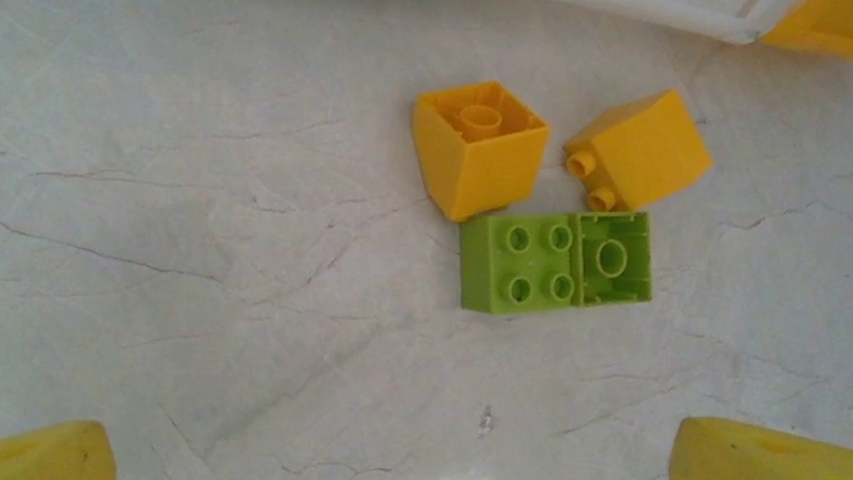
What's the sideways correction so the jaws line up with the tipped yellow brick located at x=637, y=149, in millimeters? 87 millimeters to the right
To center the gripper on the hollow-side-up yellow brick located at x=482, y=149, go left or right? Right
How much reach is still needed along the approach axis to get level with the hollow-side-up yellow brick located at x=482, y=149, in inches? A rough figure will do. 4 inches
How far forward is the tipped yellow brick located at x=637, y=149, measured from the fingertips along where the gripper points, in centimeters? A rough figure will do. 12 centimeters
